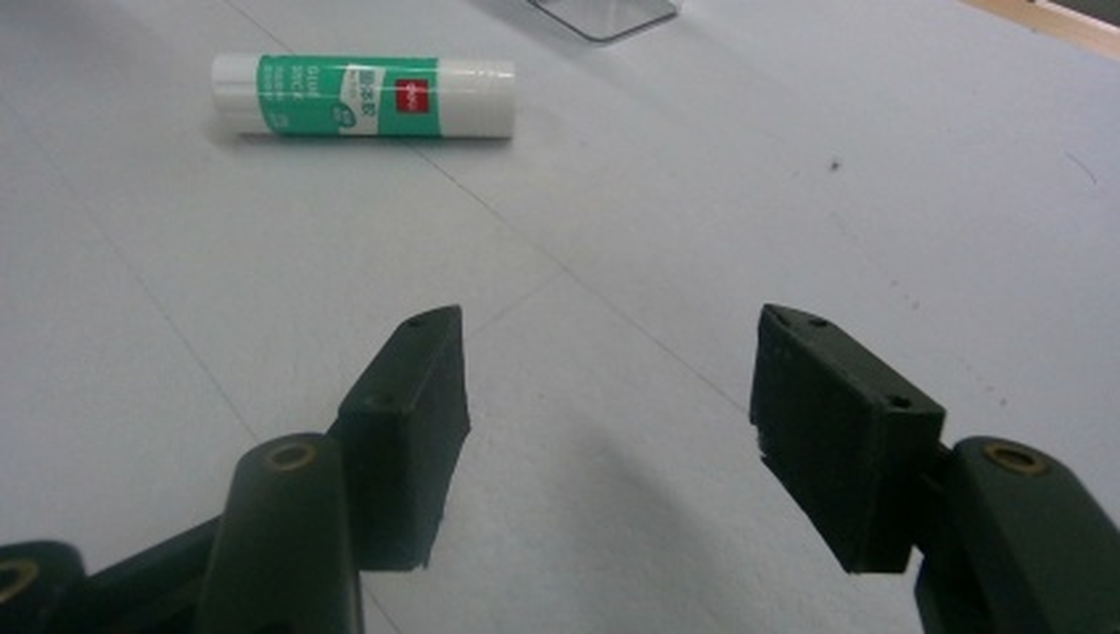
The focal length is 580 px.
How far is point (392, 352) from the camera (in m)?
0.08
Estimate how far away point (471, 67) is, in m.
0.19
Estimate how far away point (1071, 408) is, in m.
0.16
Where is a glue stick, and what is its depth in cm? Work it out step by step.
Position in the image: (281, 93)
Edges: (214, 93), (513, 98)
Apparent size = √((513 - 214)² + (98 - 93)²) = 299 px
Real size ≈ 9.5 cm
Distance from the camera = focal length · real size / apparent size = 580 · 9.5 / 299 = 18.4 cm
